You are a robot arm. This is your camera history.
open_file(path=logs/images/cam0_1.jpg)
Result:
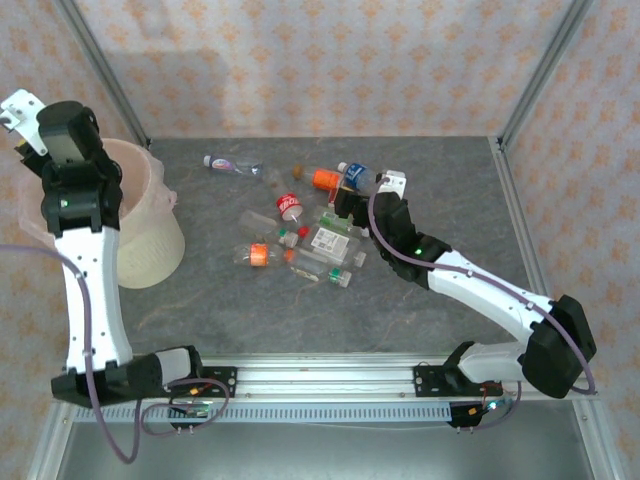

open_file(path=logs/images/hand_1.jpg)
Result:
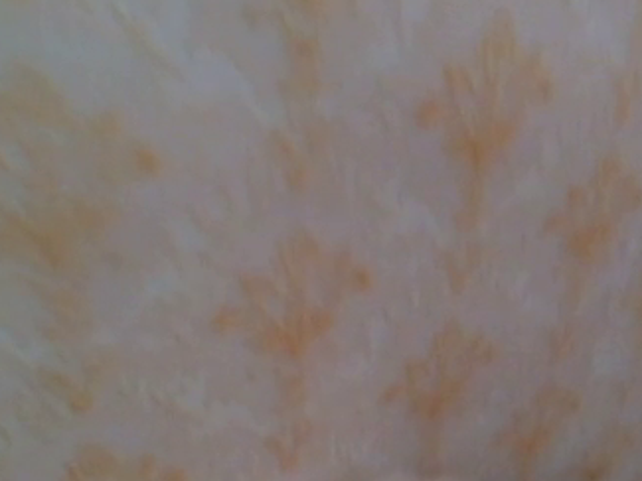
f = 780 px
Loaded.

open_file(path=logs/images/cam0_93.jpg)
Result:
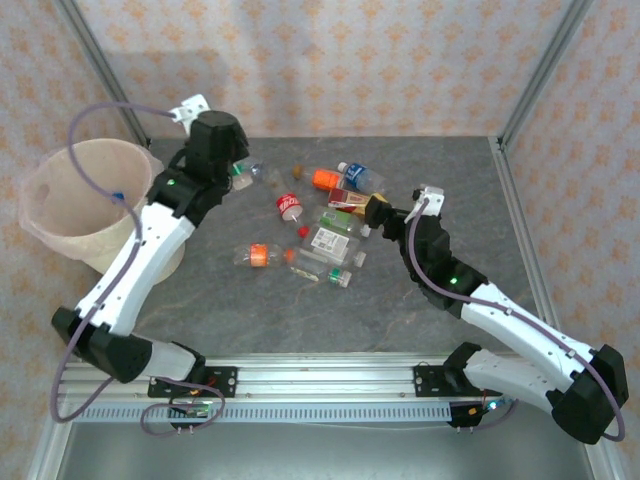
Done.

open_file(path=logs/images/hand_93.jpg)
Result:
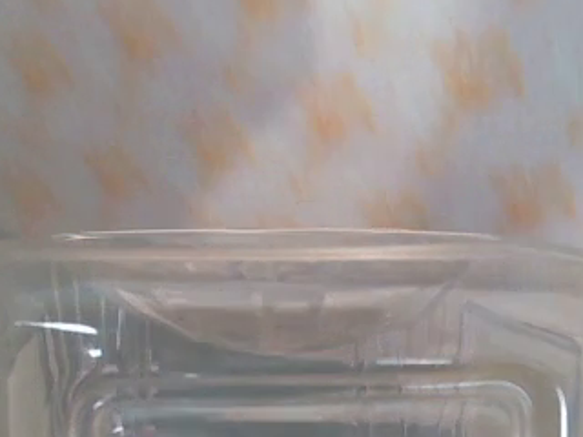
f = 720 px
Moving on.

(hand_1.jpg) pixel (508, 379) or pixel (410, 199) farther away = Pixel (508, 379)
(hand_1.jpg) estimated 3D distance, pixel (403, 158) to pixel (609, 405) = 244 millimetres
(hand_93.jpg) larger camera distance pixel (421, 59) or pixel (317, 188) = Pixel (317, 188)
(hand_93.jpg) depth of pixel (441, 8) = 429 millimetres
